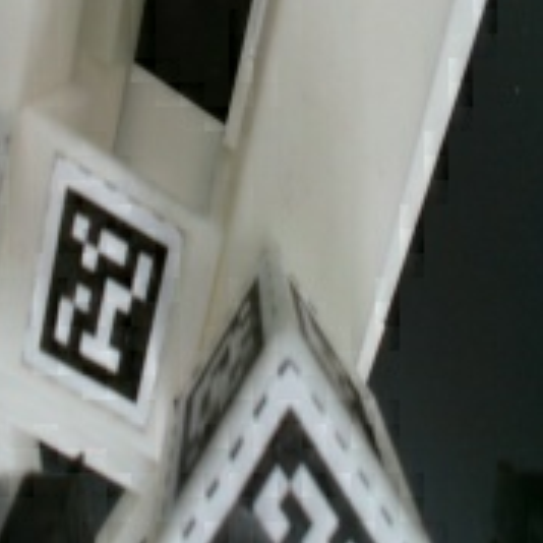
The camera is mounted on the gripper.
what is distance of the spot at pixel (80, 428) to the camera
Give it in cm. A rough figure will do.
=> 10cm
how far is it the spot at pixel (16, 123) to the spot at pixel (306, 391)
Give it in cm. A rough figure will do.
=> 6cm
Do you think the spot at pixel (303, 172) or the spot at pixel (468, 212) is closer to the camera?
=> the spot at pixel (303, 172)
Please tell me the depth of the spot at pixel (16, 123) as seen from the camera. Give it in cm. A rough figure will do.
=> 9cm
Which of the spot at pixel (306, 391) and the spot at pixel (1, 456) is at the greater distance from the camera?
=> the spot at pixel (1, 456)
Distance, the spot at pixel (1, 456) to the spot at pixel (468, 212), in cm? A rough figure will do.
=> 17cm
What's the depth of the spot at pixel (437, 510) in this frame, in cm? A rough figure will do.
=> 22cm
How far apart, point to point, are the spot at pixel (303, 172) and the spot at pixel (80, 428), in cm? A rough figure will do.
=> 6cm
